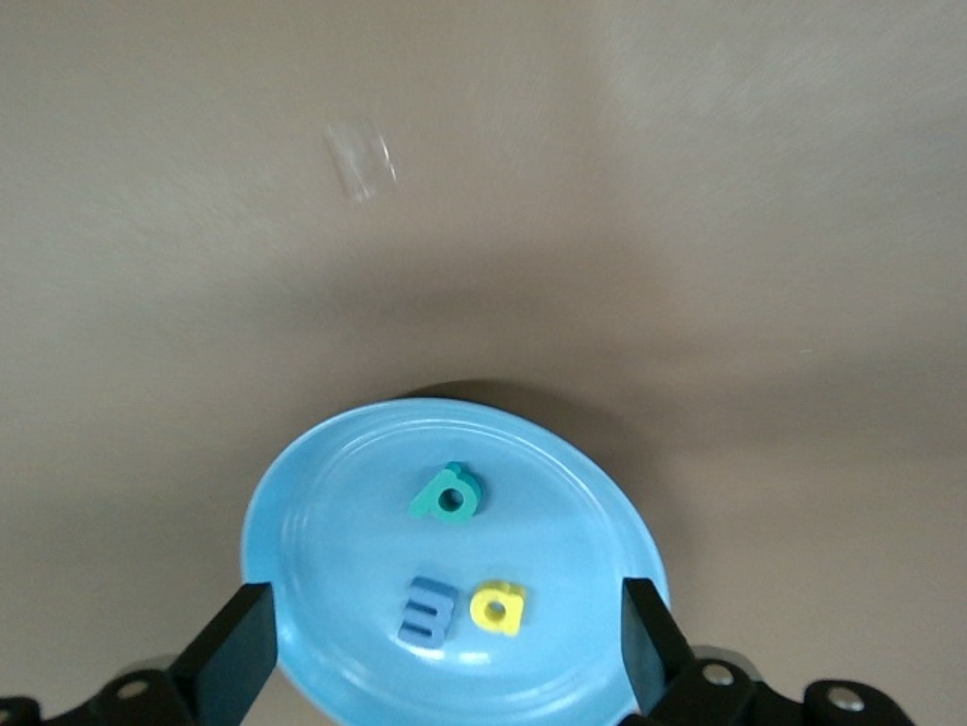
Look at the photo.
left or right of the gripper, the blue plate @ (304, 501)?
Left, judging by the image.
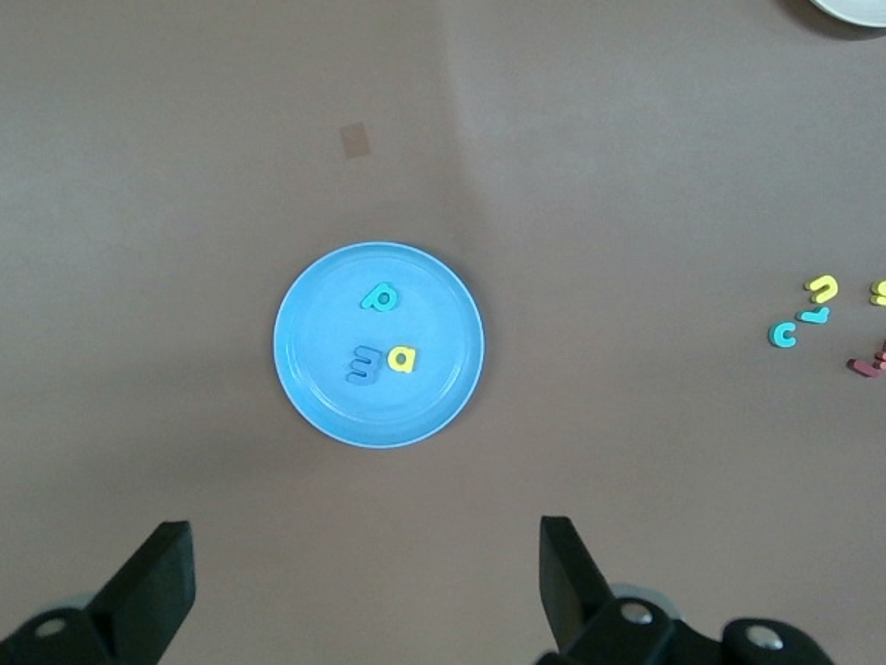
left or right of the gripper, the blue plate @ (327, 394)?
Left, judging by the image.
